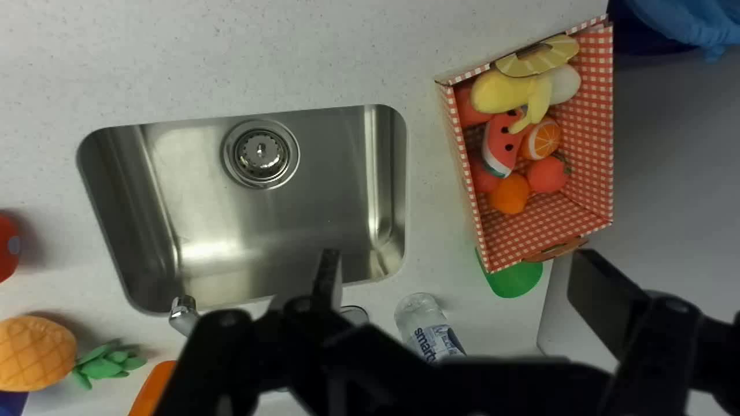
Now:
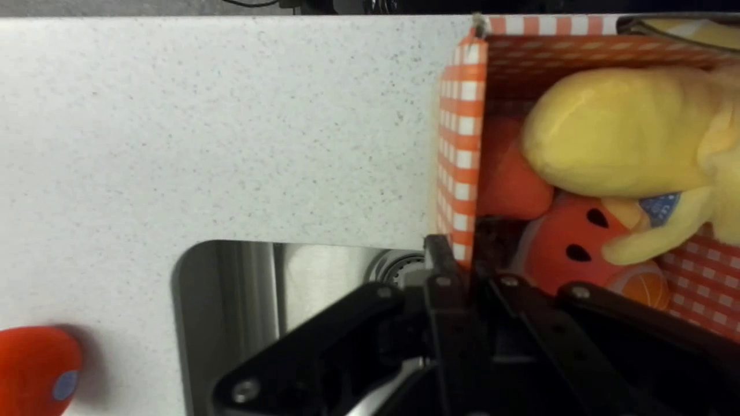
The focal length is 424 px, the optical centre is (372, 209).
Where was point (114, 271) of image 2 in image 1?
[28, 163]
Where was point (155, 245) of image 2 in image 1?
[58, 138]
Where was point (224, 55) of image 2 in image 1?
out of view
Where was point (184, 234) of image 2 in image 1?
[79, 127]
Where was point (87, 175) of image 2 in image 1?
out of view
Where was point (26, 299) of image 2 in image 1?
out of view
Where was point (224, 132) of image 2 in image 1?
[94, 50]
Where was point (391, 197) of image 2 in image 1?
[222, 84]
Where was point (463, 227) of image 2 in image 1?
moved
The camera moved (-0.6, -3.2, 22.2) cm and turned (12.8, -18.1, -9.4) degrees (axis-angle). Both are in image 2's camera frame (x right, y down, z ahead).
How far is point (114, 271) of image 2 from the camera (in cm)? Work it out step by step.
Match in image 1: (28, 163)
Lens distortion: small
Corrected for the turn = (28, 163) rotated by (-12.8, 18.1, 9.4) degrees = (214, 222)
Disparity in x = 214 - 114 = 100 px
Pixels from centre = 214 - 372 = -158 px
Depth = (focal length × move right - pixels from centre × move ahead) / disparity = (424 × (-0.6) - (-158) × 22.2) / 100 = (-254.4 - (-3507.6)) / 100 = 3253.2 / 100 = 32.5 cm
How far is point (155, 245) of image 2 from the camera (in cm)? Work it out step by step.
Match in image 1: (58, 138)
Lens distortion: small
Corrected for the turn = (58, 138) rotated by (-12.8, 18.1, 9.4) degrees = (240, 205)
Disparity in x = 240 - 155 = 85 px
Pixels from centre = 240 - 372 = -132 px
Depth = (focal length × move right - pixels from centre × move ahead) / disparity = (424 × (-0.6) - (-132) × 22.2) / 85 = (-254.4 - (-2930.4)) / 85 = 2676 / 85 = 31.5 cm
